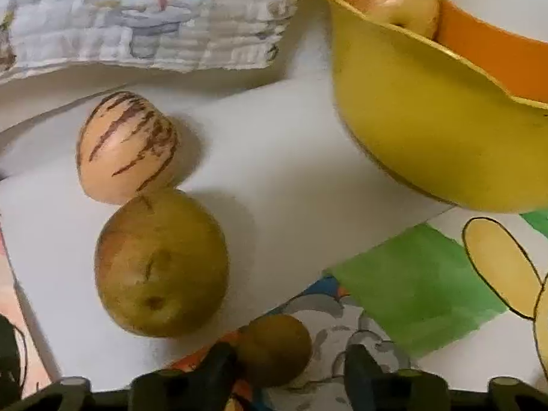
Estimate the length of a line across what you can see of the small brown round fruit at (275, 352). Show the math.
True size ≈ 2.6 cm
Endpoints: (258, 318), (291, 381)
Size in pixels = √((291 - 258)² + (381 - 318)²) = 71 px
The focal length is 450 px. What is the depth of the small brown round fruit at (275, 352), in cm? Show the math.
Depth = focal length · true size / size in pixels = 450 · 2.6 / 71 = 16.5 cm
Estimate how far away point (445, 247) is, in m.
0.220
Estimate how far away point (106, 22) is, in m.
0.167
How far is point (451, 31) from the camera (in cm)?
19.3
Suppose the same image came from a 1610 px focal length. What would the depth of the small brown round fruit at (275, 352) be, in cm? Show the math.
Depth = focal length · true size / size in pixels = 1610 · 2.6 / 71 = 59.0 cm
